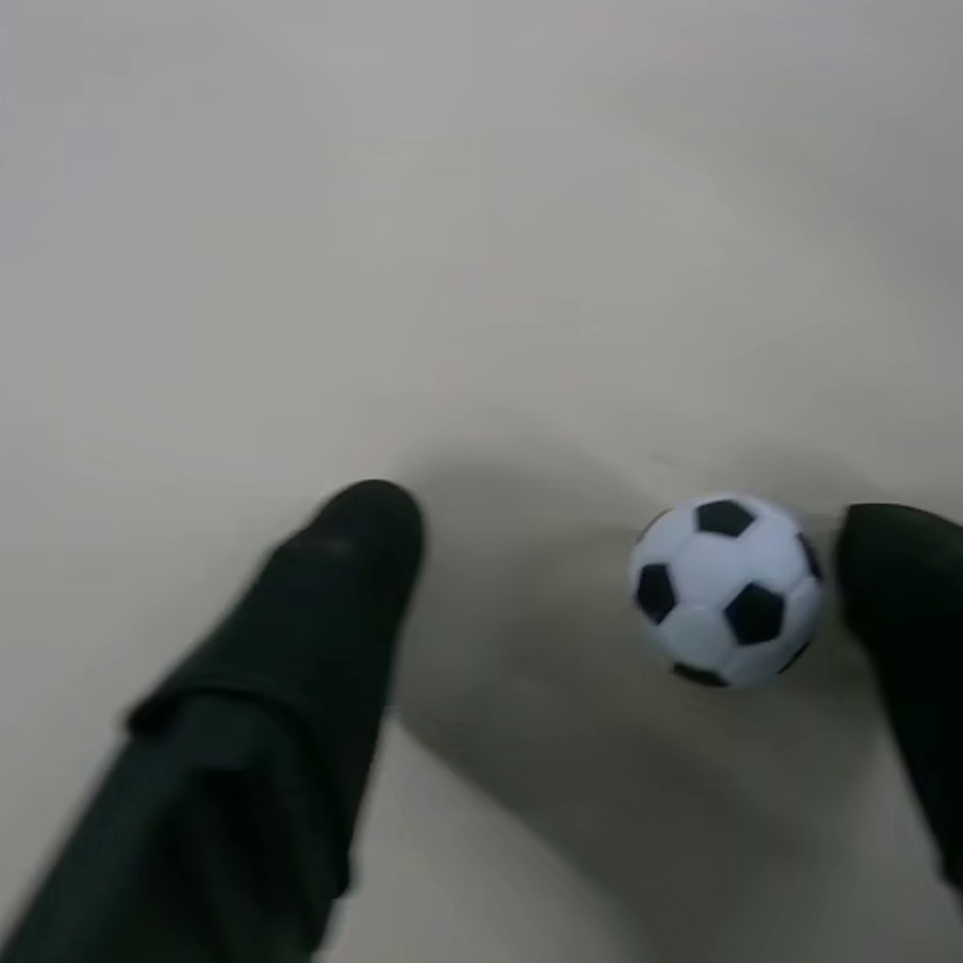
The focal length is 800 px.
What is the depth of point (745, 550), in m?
0.083
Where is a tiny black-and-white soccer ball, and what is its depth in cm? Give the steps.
Pixel: (727, 590)
Endpoints: (699, 501), (760, 684)
Size in the image = sqrt((760 - 699)^2 + (684 - 501)^2) = 193 px
True size ≈ 2.1 cm
Depth = focal length * true size / size in the image = 800 * 2.1 / 193 = 8.7 cm
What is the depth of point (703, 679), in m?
0.084
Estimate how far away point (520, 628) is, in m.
0.099
